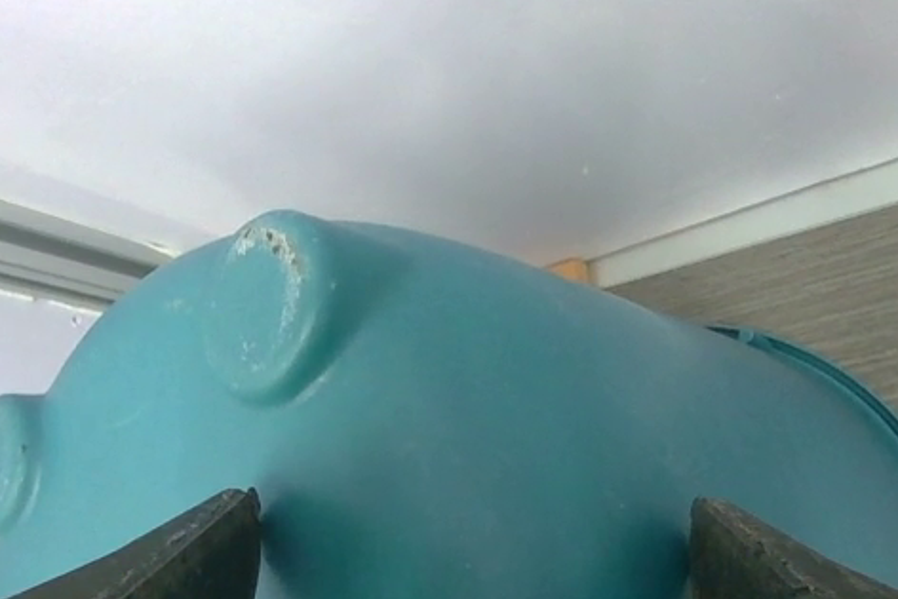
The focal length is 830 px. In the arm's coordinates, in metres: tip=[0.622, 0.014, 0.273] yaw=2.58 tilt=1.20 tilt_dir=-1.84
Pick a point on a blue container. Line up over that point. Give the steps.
Blue container: at (478, 425)
Where the gripper would land: (472, 508)
Error right in the image ≈ 0.010 m
Error up in the image ≈ 0.013 m
Image right, in the arm's axes = (cos(yaw), sin(yaw)) = (cos(2.58), sin(2.58)) = (-0.846, 0.533)
Image up, in the arm's axes = (-sin(yaw), cos(yaw)) = (-0.533, -0.846)
Move = error right × image right + error up × image up = 0.010 × (-0.846, 0.533) + 0.013 × (-0.533, -0.846) = (-0.015, -0.006) m
New position = tip + move = (0.622, 0.014) + (-0.015, -0.006) = (0.607, 0.008) m
Length of the move = √((-0.015)² + (-0.006)²) = 0.016 m
Lined up already (within 0.02 m)? 0.016 < 0.02, so yes
